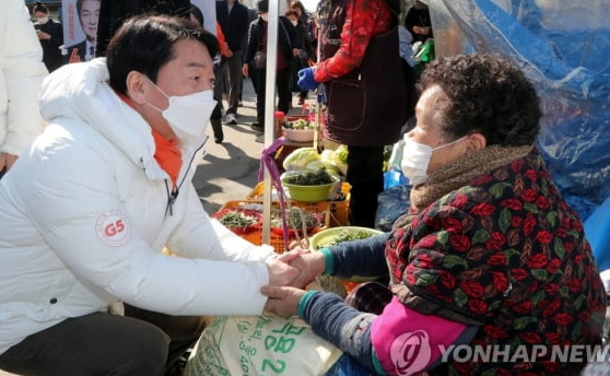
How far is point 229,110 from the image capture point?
8621 millimetres

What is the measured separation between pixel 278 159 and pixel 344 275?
354 centimetres

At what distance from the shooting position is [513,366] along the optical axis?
1.55m

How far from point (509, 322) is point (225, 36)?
7.39 metres

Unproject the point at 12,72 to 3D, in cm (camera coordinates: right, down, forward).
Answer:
(-141, -56, 269)

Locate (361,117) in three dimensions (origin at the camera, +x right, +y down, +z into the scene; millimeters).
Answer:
(351, -440, 3508)

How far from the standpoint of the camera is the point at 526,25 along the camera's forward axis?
10.7 ft

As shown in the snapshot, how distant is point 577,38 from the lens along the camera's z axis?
3.06 m

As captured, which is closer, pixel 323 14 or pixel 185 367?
pixel 185 367

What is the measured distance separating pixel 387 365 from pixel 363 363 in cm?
10

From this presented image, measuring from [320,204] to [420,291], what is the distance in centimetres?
219

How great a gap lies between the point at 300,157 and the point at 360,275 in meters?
2.42

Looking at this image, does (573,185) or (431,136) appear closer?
(431,136)

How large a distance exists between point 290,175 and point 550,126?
5.27 ft

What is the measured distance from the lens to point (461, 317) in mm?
1445

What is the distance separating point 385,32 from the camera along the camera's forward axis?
3.44m

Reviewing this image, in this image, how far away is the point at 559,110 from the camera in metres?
3.07

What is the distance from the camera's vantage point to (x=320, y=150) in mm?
5160

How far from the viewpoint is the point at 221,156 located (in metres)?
6.56

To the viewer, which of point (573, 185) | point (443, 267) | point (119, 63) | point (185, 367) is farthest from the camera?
point (573, 185)

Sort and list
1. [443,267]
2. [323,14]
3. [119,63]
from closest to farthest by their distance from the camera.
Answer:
[443,267]
[119,63]
[323,14]

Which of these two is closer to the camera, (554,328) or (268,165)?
(554,328)

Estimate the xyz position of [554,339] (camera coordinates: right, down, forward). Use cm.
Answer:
(68, 41, 153)
